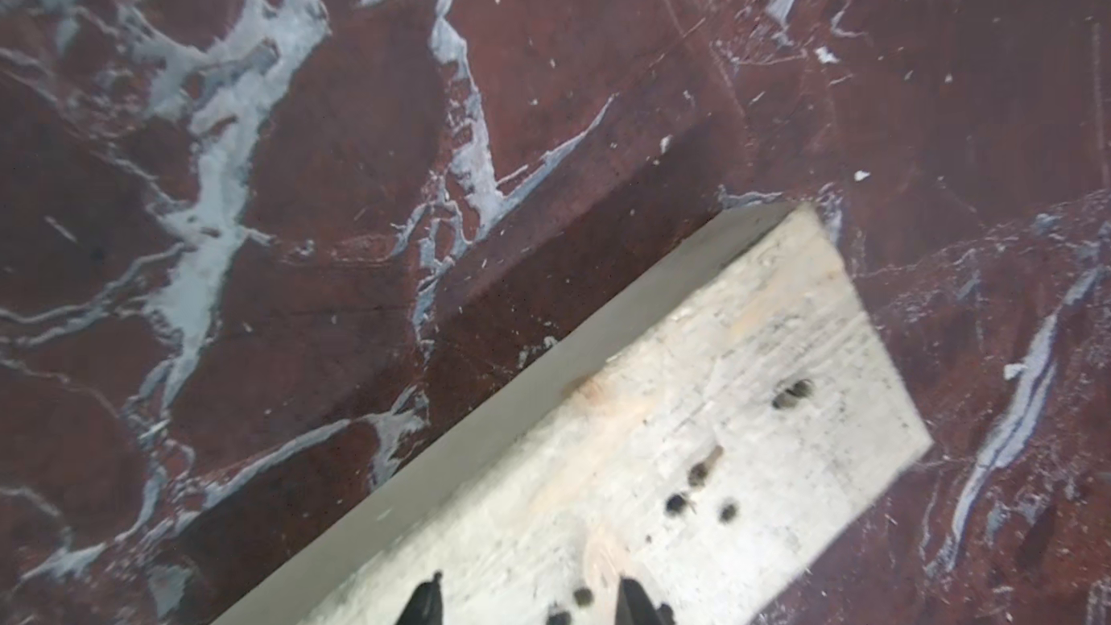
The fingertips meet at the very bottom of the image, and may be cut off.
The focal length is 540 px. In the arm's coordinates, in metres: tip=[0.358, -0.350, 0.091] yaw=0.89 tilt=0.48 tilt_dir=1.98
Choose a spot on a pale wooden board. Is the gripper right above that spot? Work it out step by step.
Pale wooden board: pixel (556, 521)
Spot straight below the gripper: (491, 515)
Offset right in the image ≈ 0.017 m
Offset up in the image ≈ -0.003 m
Image right, in the arm's axes = (cos(yaw), sin(yaw)) = (cos(0.89), sin(0.89)) = (0.629, 0.777)
Image up, in the arm's axes = (-sin(yaw), cos(yaw)) = (-0.777, 0.629)
Move = offset right * image right + offset up * image up = 0.017 * (0.629, 0.777) + (-0.003) * (-0.777, 0.629) = (0.013, 0.011) m
Goal = tip + move = (0.358, -0.350) + (0.013, 0.011) = (0.371, -0.339) m
Distance to move = sqrt(0.013^2 + 0.011^2) = 0.017 m
Lined up (within 0.02 m)? 0.017 < 0.02, so yes
